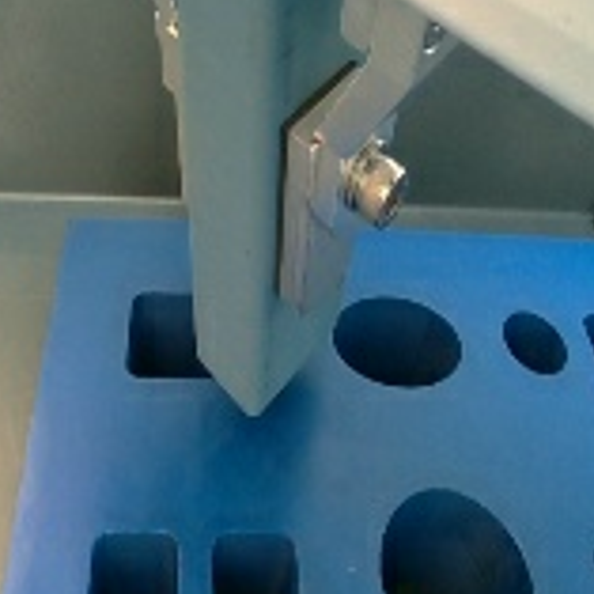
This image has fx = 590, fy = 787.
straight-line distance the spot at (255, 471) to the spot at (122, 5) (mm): 185
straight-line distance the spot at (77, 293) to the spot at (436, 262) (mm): 135
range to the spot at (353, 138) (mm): 119
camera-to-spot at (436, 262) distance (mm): 236
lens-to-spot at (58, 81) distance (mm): 279
